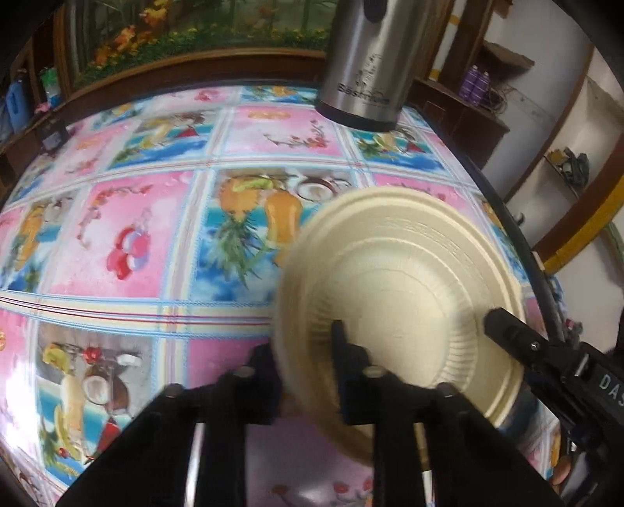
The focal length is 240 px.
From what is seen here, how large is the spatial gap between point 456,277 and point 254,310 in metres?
0.133

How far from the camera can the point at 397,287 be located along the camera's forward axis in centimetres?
14.6

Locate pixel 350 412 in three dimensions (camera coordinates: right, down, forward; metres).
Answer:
(0.013, 0.047, 0.066)

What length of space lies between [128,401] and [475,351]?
8.37 inches

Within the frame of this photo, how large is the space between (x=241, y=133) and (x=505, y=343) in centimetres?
29.4

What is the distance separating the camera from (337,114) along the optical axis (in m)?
0.265

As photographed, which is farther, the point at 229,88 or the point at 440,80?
the point at 440,80

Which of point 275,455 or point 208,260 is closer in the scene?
point 275,455

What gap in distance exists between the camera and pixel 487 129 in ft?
2.810

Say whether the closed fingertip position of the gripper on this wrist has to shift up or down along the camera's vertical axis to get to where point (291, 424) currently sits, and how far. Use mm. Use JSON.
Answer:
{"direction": "down", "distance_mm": 46}

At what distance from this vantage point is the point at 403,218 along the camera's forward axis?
139mm

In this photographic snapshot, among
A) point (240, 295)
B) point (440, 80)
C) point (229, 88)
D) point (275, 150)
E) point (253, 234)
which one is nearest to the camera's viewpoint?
point (240, 295)

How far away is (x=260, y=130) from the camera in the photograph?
23.6 centimetres

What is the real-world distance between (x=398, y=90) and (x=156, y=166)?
29.3 cm

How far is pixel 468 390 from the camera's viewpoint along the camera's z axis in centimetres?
10.6

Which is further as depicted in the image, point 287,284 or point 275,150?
point 275,150

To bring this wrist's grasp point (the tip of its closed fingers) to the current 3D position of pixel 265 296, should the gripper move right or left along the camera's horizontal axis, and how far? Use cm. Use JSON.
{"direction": "left", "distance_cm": 2.5}

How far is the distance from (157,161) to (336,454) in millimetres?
278

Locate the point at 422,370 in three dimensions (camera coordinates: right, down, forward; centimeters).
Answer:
(6.9, 6.5, 12.5)

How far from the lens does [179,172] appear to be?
0.183 metres

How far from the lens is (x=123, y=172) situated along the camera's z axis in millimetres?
178

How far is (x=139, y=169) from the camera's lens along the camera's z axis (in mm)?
182

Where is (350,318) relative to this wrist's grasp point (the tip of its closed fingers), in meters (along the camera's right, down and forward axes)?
(0.024, -0.004, 0.001)

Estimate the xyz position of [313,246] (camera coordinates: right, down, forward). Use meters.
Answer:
(0.002, -0.009, 0.115)

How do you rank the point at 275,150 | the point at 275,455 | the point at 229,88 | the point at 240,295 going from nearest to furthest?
the point at 275,455, the point at 240,295, the point at 275,150, the point at 229,88

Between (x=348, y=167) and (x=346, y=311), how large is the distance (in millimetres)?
149

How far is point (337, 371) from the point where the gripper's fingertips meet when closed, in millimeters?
49
